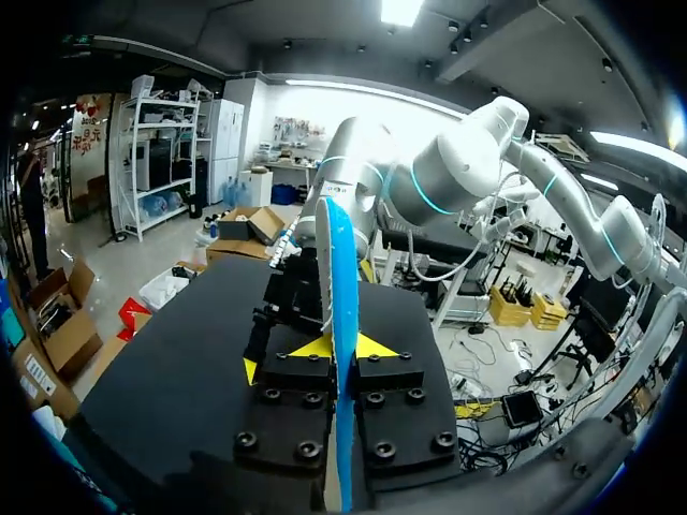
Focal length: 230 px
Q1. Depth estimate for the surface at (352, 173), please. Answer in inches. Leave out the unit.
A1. 10.8

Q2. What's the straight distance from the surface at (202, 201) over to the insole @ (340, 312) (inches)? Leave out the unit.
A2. 157.4

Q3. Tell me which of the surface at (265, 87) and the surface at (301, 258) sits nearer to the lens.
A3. surface at (301, 258)

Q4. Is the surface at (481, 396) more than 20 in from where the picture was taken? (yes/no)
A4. yes

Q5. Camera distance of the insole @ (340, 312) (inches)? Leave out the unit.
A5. 3.6

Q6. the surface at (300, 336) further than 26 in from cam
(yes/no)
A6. no

